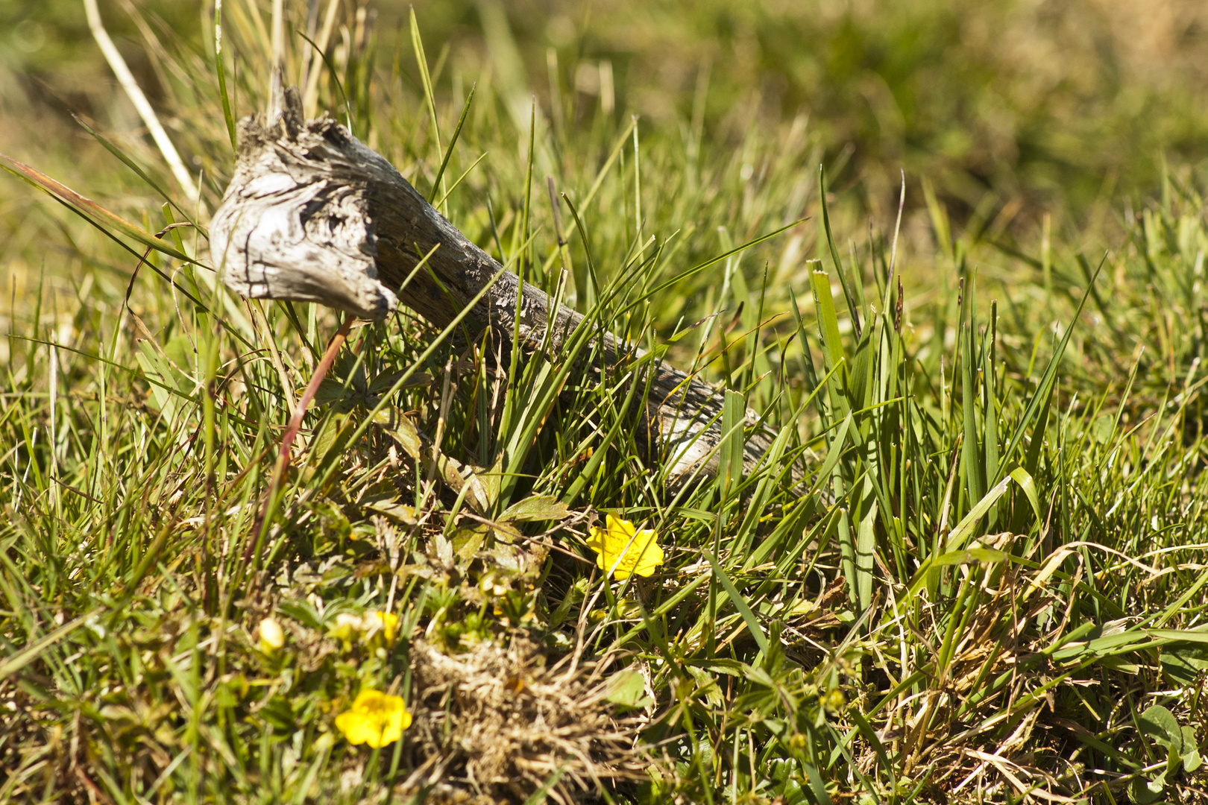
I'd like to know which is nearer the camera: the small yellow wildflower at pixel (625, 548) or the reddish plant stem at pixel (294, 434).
The reddish plant stem.
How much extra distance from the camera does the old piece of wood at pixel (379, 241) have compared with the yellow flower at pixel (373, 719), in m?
0.037 metres.
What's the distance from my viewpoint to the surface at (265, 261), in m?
0.235 metres.
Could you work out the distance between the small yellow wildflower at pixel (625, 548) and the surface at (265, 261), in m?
0.115 metres.
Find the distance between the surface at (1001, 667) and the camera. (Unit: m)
0.273 metres.
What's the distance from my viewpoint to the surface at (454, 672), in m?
0.244 metres.
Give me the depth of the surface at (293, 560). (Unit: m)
0.263 metres.
